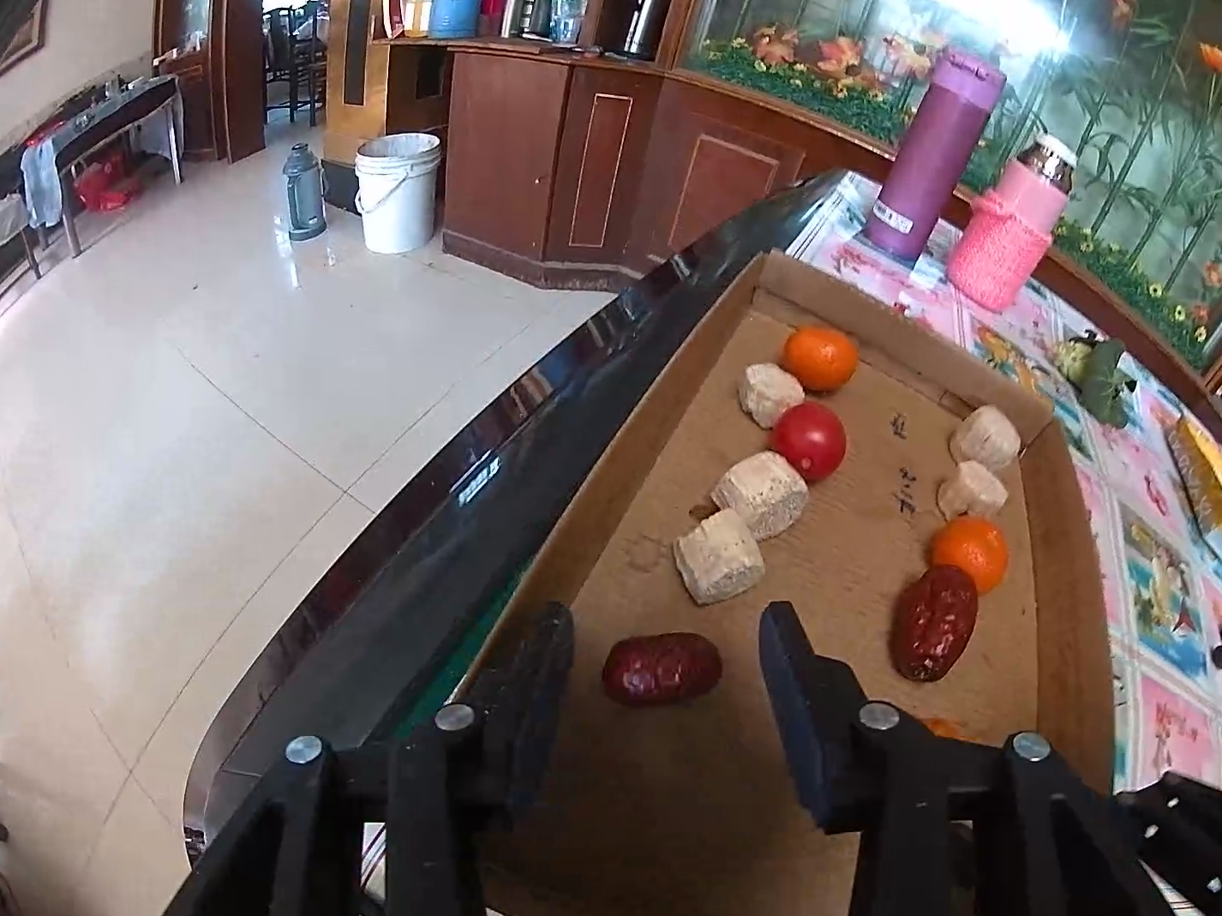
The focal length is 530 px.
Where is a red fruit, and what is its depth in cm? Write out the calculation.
Pixel: (810, 439)
Edges: (784, 413), (838, 464)
Span in the image = √((838 - 784)² + (464 - 413)²) = 74 px
True span ≈ 2.9 cm
Distance from the camera = focal length × true span / span in the image = 530 × 2.9 / 74 = 20.8 cm
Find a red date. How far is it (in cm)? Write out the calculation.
Pixel: (672, 667)
Edges: (601, 674), (722, 663)
Span in the image = √((722 - 601)² + (674 - 663)²) = 121 px
True span ≈ 3.3 cm
Distance from the camera = focal length × true span / span in the image = 530 × 3.3 / 121 = 14.5 cm
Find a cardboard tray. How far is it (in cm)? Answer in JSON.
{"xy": [667, 849], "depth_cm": 11.6}
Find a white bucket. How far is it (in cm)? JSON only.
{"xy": [396, 168], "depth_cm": 127.6}
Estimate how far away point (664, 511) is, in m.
0.185
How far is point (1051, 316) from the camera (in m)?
0.474
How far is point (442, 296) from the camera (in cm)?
141.3
